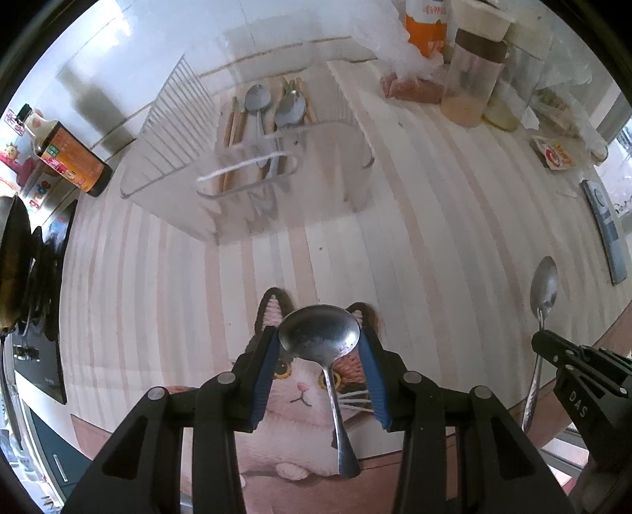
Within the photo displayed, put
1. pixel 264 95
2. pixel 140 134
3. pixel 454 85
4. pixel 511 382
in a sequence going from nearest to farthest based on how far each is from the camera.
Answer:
pixel 140 134 < pixel 511 382 < pixel 454 85 < pixel 264 95

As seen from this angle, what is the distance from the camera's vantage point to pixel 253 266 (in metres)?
0.20

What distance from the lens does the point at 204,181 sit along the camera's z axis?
116 mm

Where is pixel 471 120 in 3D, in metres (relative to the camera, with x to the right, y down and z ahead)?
(0.181, -0.175, 0.203)

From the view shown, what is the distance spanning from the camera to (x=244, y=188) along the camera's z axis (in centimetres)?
13.0

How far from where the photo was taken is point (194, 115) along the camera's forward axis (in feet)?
0.66

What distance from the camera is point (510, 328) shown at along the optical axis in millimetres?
153

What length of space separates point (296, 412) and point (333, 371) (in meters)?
0.04

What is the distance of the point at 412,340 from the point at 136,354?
0.27 m

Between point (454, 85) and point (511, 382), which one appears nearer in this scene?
point (511, 382)

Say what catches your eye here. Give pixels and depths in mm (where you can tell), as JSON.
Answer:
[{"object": "dark sauce bottle", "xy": [65, 158]}, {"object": "large round-bowled spoon", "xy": [319, 339], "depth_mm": 109}, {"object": "orange-labelled bottle", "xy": [429, 27]}, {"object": "clear plastic utensil box", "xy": [252, 185]}, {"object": "striped tablecloth", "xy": [434, 221], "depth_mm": 187}]

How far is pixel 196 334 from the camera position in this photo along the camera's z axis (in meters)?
0.19

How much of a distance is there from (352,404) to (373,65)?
420 mm

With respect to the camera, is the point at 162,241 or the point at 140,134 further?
the point at 162,241

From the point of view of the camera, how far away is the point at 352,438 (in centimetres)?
15.1

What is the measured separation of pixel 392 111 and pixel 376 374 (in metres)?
0.27

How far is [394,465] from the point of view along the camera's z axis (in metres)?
0.14

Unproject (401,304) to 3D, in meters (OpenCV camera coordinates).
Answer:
(0.063, 0.027, 0.174)
